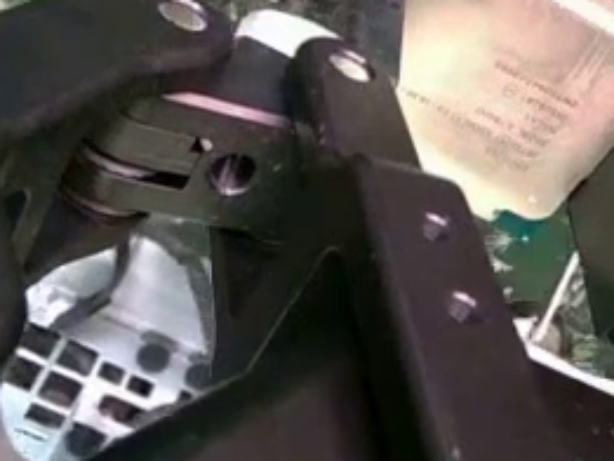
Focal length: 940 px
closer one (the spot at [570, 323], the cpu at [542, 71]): The cpu at [542, 71]
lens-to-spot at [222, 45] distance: 11 cm
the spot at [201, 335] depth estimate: 32 cm
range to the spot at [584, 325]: 27 cm
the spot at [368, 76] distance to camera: 11 cm
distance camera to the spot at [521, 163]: 15 cm
